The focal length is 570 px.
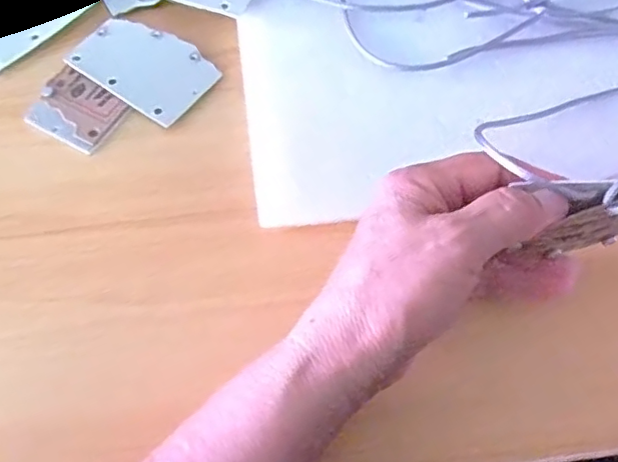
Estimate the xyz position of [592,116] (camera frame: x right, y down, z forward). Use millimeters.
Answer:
(156, -63, 311)

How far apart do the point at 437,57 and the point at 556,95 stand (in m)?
0.071

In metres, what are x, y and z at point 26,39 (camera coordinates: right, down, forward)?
(-0.183, -0.124, 0.366)

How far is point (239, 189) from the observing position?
1.043 feet

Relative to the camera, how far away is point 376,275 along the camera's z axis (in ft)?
0.696

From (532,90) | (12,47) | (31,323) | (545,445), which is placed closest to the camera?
(545,445)

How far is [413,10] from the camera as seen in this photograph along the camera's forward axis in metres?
0.355

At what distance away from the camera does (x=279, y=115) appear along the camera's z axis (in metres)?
0.318

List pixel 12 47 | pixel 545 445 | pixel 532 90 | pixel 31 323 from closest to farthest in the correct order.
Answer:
1. pixel 545 445
2. pixel 31 323
3. pixel 532 90
4. pixel 12 47

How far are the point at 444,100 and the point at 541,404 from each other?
0.171 meters

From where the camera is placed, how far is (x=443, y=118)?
12.63 inches

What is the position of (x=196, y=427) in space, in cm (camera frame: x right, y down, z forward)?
(-4.2, 7.3, 21.0)

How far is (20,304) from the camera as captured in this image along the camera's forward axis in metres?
0.298

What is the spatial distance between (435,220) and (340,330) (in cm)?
5.5

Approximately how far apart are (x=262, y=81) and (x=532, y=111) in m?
0.154

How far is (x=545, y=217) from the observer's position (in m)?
0.227

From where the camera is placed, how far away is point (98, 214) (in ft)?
1.044

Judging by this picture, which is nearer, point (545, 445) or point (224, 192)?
point (545, 445)

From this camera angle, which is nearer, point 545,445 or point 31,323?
point 545,445

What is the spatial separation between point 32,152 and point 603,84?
330mm

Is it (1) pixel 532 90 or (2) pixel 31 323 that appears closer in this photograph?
(2) pixel 31 323

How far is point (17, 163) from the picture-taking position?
0.334 metres

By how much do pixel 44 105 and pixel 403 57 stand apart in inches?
8.65
